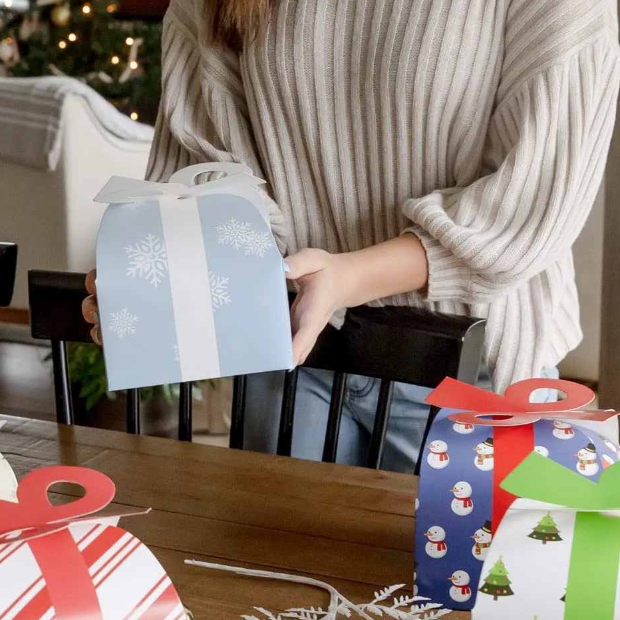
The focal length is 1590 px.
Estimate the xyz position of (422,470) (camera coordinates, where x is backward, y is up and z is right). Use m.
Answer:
(-1.14, -0.11, 0.08)

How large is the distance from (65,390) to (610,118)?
25.3 inches

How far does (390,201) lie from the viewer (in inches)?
65.4

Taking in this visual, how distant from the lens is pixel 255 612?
1.17m

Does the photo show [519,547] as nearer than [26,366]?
Yes

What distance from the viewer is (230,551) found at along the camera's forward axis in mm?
1286

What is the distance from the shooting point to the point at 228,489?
1426mm

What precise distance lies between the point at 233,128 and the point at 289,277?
36 centimetres

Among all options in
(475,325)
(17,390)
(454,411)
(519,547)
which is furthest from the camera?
(17,390)

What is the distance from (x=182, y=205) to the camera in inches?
47.9

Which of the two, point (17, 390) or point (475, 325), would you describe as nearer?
point (475, 325)

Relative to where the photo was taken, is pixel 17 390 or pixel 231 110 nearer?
pixel 231 110

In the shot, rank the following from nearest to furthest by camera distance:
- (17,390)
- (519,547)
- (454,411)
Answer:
(519,547) → (454,411) → (17,390)

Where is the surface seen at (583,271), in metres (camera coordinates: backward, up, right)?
(-4.39, 0.11, 0.74)

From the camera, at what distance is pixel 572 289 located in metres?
1.74

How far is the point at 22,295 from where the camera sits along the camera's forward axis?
4142 mm

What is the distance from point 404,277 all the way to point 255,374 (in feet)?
0.79

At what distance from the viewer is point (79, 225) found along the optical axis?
3982mm

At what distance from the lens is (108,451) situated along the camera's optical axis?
5.04ft

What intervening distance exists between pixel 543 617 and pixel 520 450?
0.19m

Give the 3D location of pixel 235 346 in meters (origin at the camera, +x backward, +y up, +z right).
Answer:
(-1.23, -0.03, -0.06)

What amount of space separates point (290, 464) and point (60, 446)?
9.3 inches

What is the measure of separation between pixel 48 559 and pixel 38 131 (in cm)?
300
